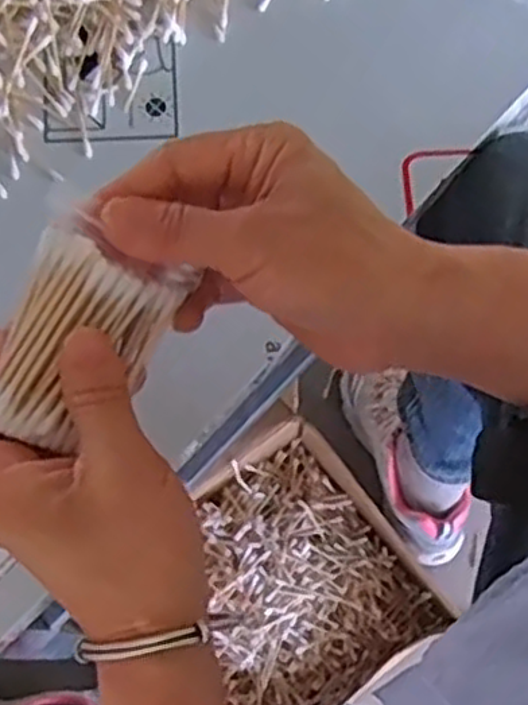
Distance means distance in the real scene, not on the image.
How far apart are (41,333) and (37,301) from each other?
11 millimetres

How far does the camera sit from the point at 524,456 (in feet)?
1.089

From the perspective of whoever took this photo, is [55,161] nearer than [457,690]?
No

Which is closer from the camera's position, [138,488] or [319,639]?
[138,488]

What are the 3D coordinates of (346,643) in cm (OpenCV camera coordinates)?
(8.7, 30.4, 89.0)

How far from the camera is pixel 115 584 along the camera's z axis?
0.934 ft

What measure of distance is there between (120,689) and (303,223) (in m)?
0.168

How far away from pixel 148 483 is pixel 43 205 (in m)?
0.330

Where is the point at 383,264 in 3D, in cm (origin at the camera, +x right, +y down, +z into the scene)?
(4.0, -2.9, 29.4)

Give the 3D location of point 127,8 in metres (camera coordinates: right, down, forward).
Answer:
(-0.092, -0.230, 0.597)

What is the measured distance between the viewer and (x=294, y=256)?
293mm

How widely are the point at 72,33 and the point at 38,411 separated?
1.244 ft

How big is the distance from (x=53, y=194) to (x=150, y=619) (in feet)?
1.184

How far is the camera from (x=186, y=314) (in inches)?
13.40

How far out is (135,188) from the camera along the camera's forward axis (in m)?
0.314

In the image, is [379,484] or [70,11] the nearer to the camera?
[70,11]

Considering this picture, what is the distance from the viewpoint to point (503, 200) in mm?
577

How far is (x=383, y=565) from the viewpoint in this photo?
92.5cm

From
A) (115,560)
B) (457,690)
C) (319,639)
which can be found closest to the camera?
(115,560)

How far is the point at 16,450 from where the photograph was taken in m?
0.298

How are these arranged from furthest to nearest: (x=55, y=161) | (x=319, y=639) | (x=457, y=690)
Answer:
(x=319, y=639)
(x=55, y=161)
(x=457, y=690)

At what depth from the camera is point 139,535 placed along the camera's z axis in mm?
284

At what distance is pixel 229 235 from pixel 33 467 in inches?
4.06
